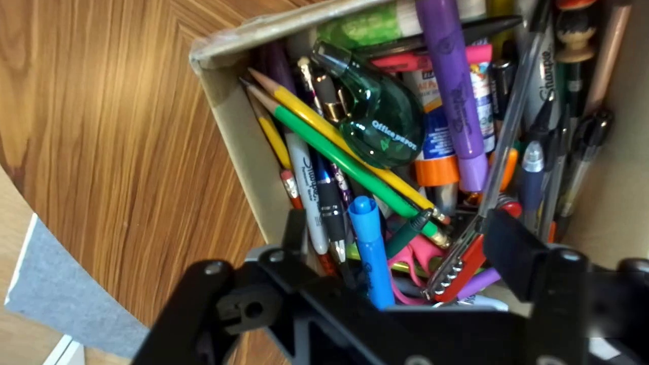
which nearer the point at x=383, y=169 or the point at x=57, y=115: The point at x=383, y=169
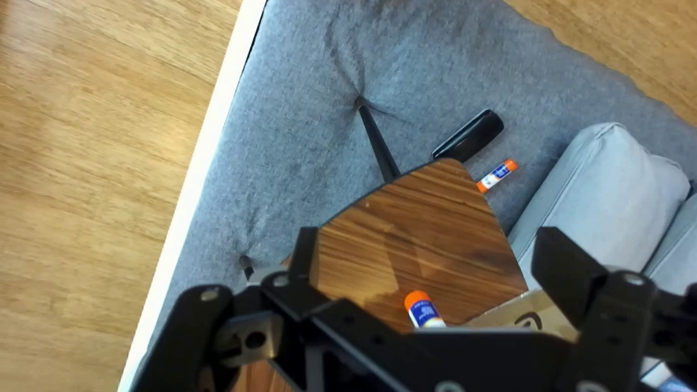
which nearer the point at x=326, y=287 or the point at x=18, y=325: The point at x=326, y=287
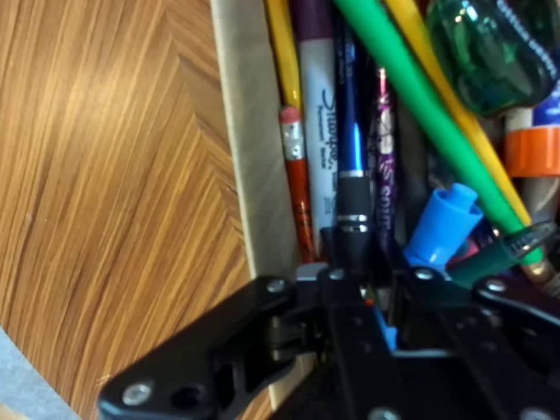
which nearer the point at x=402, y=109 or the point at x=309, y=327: The point at x=309, y=327
